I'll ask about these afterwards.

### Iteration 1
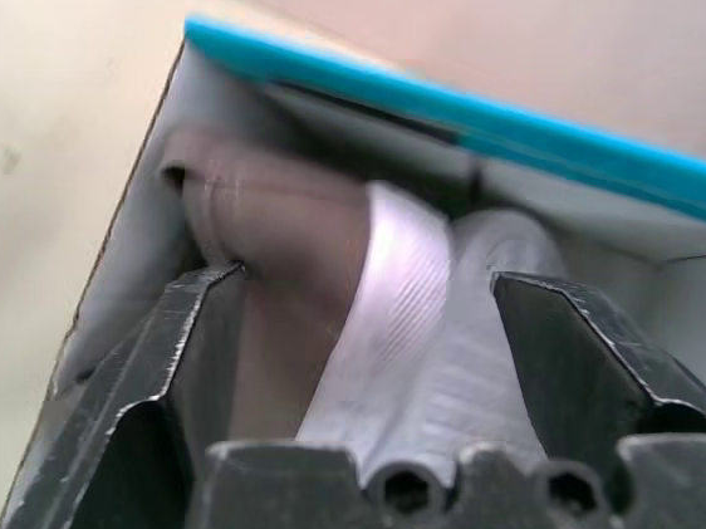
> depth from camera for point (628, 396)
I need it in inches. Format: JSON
{"value_in": 2.5}
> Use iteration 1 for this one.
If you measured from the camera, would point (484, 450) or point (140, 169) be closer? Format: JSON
{"value": "point (484, 450)"}

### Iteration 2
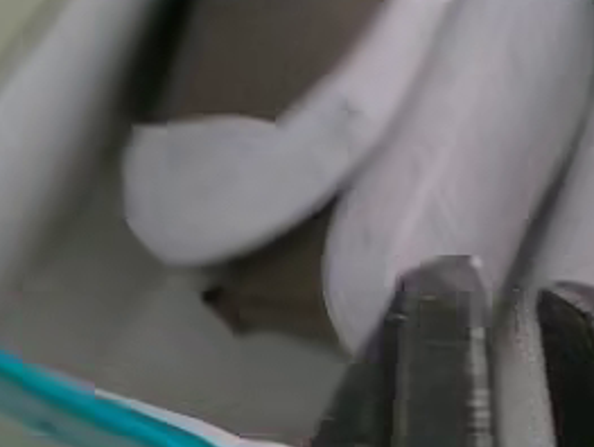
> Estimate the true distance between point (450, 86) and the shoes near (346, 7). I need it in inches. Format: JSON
{"value_in": 1.3}
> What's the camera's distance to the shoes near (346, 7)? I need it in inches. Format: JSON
{"value_in": 7.9}
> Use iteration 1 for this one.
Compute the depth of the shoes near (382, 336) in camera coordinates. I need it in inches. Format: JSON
{"value_in": 4.3}
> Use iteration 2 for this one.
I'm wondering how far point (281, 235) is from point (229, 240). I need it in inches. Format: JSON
{"value_in": 0.5}
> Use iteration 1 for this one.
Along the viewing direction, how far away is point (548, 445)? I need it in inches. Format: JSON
{"value_in": 3.4}
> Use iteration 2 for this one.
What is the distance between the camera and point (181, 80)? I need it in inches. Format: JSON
{"value_in": 8.0}
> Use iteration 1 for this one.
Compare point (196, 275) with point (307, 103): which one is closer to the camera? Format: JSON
{"value": "point (196, 275)"}
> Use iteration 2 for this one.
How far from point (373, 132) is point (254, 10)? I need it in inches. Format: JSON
{"value_in": 1.5}
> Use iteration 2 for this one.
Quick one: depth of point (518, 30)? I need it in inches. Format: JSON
{"value_in": 9.2}
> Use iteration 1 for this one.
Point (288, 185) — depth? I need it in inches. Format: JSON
{"value_in": 4.2}
